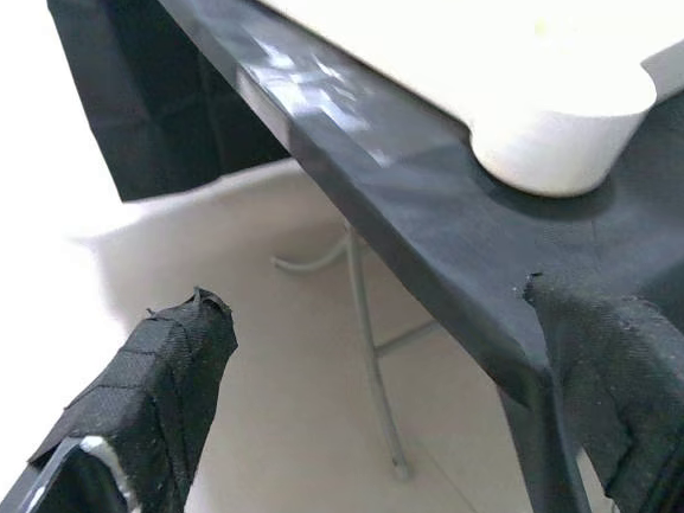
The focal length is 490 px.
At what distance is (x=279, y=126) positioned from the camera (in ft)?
0.853

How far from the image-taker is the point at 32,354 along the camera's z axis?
2.915 feet

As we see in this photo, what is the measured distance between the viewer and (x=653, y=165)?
212 mm

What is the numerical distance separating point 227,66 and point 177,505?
0.281 m

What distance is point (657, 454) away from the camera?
2.51 inches

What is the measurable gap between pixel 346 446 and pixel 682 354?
2.700 feet

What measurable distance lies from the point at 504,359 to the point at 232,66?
240mm

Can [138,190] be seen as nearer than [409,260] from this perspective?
No

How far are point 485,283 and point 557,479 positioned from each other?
6.4cm

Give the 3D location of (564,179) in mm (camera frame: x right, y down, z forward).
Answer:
(86, -30, 185)

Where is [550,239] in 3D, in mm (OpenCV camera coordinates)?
(78, -6, 178)

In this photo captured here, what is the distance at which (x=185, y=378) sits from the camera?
0.078 m

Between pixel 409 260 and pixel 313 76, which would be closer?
pixel 409 260

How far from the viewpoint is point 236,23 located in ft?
1.054

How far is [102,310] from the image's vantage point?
952 mm

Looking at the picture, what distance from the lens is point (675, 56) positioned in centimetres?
21.7

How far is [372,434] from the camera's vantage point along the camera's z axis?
0.839 m

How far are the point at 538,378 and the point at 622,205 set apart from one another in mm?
98

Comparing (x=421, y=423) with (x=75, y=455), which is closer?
(x=75, y=455)

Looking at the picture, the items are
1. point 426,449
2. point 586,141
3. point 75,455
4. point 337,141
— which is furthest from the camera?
point 426,449

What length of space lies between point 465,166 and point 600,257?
0.067 meters

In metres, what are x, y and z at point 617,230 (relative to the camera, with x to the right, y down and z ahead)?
(0.107, -0.010, 0.184)

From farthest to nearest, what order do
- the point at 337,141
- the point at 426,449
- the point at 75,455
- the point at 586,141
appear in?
1. the point at 426,449
2. the point at 337,141
3. the point at 586,141
4. the point at 75,455
